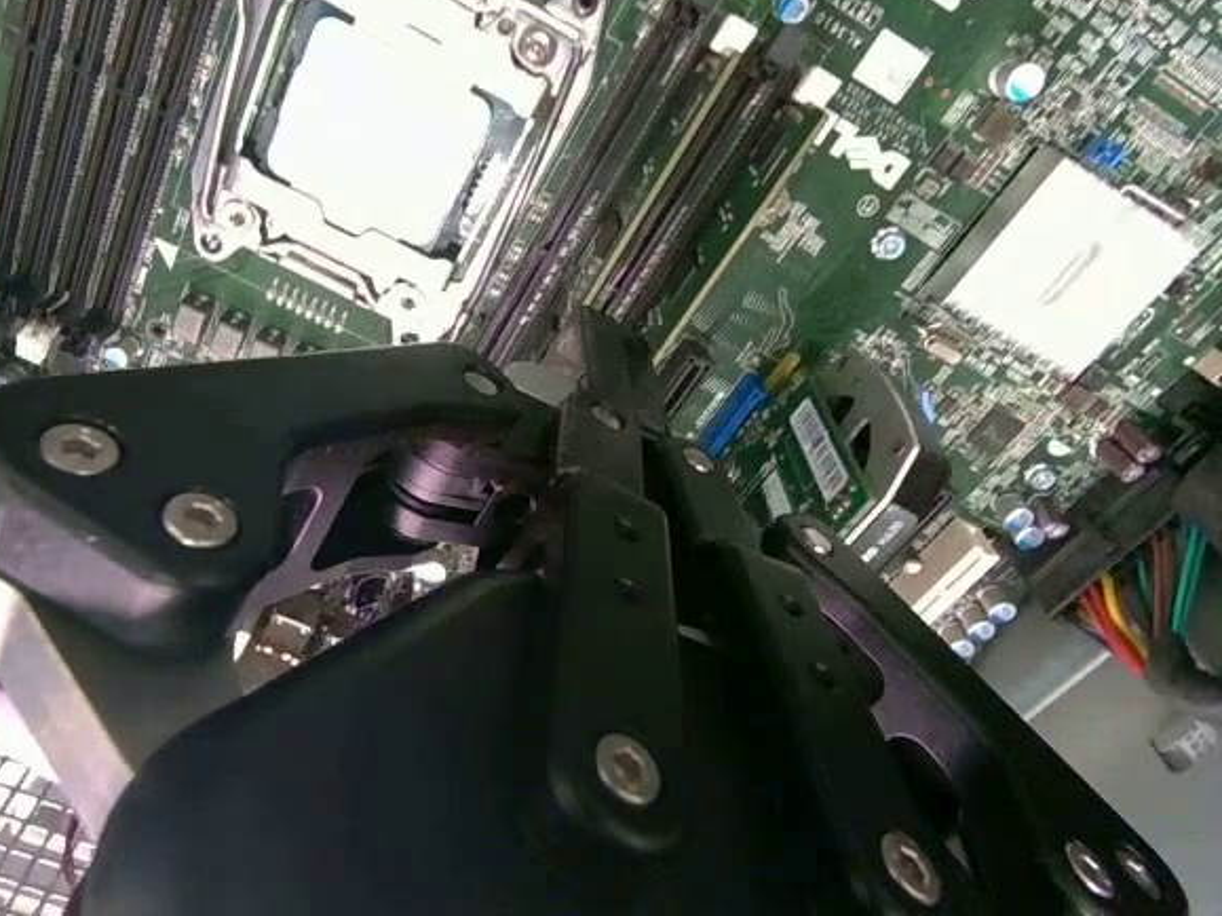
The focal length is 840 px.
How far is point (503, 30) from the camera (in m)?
0.182
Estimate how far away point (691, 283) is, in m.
0.190
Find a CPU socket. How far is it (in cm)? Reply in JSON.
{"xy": [399, 98], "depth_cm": 18.8}
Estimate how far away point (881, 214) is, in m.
0.203
